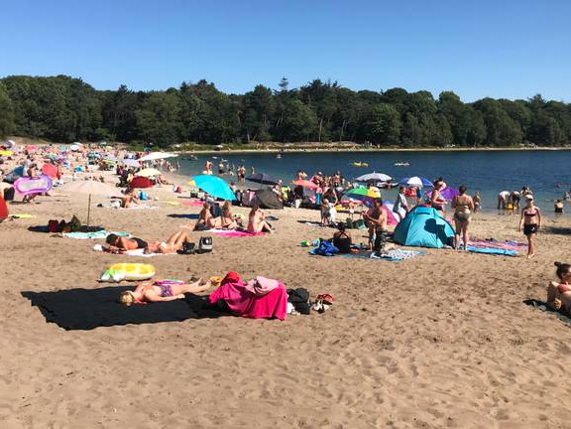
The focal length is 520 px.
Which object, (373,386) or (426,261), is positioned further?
(426,261)

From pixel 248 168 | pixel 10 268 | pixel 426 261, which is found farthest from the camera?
pixel 248 168

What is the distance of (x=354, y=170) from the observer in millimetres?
59617

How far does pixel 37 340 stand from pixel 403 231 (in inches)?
376

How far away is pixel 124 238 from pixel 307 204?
1162 cm

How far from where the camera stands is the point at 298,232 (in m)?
14.9

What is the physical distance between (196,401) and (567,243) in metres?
13.1

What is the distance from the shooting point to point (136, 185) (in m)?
17.9

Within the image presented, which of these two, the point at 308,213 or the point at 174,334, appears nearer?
the point at 174,334

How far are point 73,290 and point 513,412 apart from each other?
622 centimetres

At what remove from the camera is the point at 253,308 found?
7.27m

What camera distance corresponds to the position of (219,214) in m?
15.3

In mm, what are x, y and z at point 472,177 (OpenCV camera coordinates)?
(18842, -3757, 53650)

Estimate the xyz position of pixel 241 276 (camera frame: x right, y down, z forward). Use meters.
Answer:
(-0.82, 1.15, 9.58)

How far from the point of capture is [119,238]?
1093 centimetres

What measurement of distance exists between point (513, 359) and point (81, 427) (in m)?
4.70

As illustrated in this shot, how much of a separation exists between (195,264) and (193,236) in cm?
334

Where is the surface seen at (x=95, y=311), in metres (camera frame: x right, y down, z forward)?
(-2.61, 1.33, 6.96)

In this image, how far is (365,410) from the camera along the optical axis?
4762 millimetres

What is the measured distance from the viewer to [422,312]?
776cm

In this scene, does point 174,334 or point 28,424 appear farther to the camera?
point 174,334

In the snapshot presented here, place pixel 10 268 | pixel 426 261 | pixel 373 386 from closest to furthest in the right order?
pixel 373 386 < pixel 10 268 < pixel 426 261

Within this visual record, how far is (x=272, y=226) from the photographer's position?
1544 cm
